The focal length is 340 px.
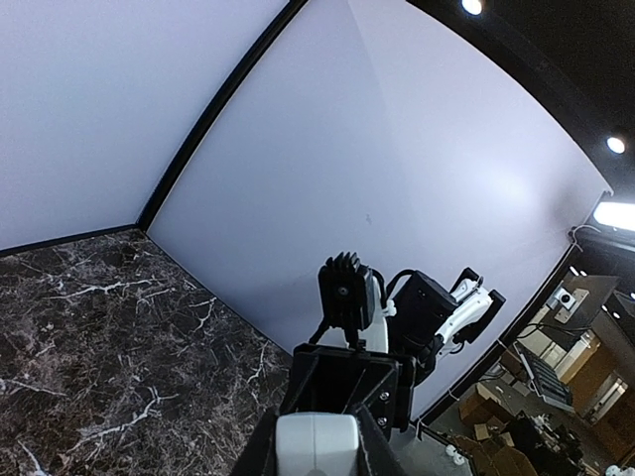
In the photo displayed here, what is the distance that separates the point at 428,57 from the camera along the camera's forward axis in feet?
2.470

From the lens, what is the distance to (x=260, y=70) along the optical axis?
2.722 ft

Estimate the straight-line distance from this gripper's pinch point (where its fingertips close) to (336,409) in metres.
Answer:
0.178

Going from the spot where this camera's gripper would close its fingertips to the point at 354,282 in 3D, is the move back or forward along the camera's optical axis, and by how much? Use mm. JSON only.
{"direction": "forward", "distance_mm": 140}

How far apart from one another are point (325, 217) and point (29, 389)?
726 mm

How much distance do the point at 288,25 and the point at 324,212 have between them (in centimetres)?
52.6

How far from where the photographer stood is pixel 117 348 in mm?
487

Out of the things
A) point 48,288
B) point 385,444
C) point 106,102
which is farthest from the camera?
point 106,102

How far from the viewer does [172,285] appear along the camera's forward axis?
2.491 ft

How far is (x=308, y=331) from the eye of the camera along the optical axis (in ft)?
2.958

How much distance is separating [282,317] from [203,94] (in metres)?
0.627

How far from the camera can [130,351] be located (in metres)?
0.504

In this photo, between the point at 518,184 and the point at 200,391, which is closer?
the point at 200,391

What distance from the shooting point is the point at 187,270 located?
3.078 ft

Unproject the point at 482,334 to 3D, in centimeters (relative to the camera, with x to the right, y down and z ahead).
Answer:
(47.4, 26.1, 82.3)

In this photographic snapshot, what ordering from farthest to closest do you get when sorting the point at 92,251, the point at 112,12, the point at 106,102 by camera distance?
the point at 92,251 > the point at 106,102 > the point at 112,12

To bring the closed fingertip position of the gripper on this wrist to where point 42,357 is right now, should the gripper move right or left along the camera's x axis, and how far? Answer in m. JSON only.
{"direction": "left", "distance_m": 0.385}

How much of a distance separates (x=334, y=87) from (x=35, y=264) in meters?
0.781

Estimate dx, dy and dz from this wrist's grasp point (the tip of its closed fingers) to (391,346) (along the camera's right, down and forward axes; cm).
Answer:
(7.7, 4.9, 21.8)

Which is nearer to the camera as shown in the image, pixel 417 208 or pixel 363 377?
pixel 363 377

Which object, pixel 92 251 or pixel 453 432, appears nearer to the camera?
pixel 92 251

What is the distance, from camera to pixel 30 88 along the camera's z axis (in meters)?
0.341

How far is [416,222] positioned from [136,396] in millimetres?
711

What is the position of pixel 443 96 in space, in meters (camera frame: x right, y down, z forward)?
(0.337, -0.359, 0.762)

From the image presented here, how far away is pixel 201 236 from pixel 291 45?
1.898 feet

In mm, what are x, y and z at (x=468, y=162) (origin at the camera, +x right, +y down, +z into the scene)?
(400, -193, 775)

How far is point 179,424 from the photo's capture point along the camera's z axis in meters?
0.445
